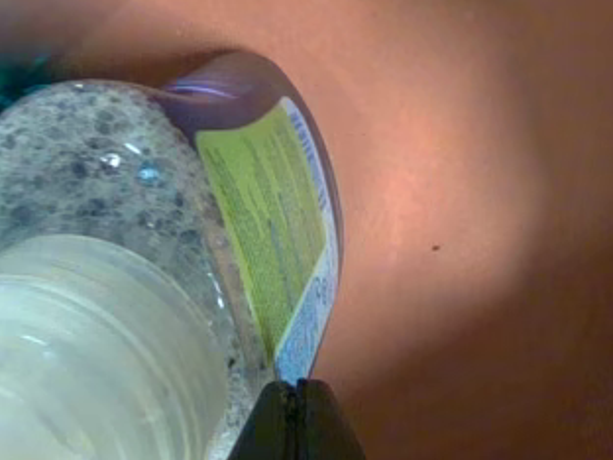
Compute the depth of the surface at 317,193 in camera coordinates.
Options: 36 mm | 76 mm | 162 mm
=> 162 mm
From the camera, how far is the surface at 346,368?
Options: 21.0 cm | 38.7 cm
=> 21.0 cm
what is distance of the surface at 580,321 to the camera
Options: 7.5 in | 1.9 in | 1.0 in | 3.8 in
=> 7.5 in
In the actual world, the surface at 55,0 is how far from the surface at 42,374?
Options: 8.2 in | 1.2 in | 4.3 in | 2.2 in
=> 4.3 in
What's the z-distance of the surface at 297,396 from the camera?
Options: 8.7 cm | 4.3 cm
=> 8.7 cm
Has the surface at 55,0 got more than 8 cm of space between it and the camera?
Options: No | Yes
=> Yes
